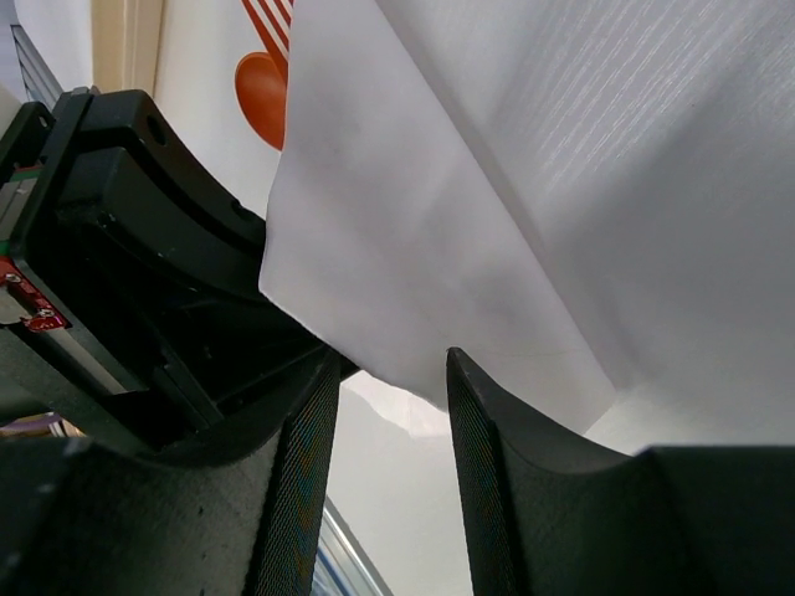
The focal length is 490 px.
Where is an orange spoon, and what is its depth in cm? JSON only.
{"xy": [261, 87], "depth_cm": 19.7}
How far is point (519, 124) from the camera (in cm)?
14.1
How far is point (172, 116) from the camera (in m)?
0.318
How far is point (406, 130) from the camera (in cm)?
16.1
